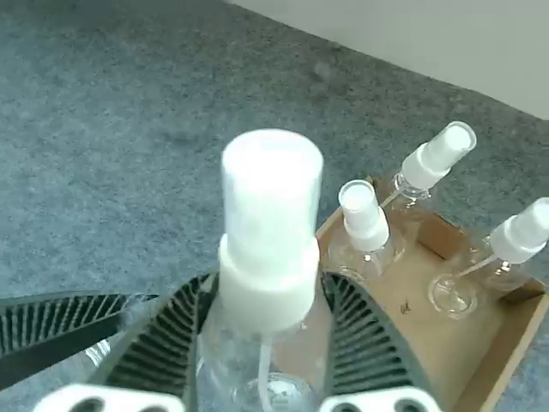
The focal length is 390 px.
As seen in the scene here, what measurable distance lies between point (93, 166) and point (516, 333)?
382 millimetres

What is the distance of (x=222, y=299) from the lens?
103 millimetres

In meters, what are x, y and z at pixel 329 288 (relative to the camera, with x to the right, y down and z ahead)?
(0.013, 0.024, 0.112)

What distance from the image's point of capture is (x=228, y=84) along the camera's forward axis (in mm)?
425

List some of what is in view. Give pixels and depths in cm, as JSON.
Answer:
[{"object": "upright capped bottle", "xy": [270, 223], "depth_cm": 8.3}]

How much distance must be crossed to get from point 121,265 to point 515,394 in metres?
0.316

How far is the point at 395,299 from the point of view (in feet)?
1.002

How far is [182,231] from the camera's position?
0.340 metres

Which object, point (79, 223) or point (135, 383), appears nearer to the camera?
point (135, 383)

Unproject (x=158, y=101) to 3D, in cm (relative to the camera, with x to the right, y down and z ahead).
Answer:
(-13.5, -11.2, 41.6)

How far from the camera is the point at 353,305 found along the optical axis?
10.3cm

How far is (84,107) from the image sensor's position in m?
0.415

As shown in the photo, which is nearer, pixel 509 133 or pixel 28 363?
pixel 28 363

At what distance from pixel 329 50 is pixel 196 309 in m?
0.410

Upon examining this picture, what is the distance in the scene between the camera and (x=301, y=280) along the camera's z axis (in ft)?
0.306

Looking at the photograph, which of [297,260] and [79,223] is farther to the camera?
[79,223]

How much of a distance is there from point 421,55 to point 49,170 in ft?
1.292

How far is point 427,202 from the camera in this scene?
249 millimetres
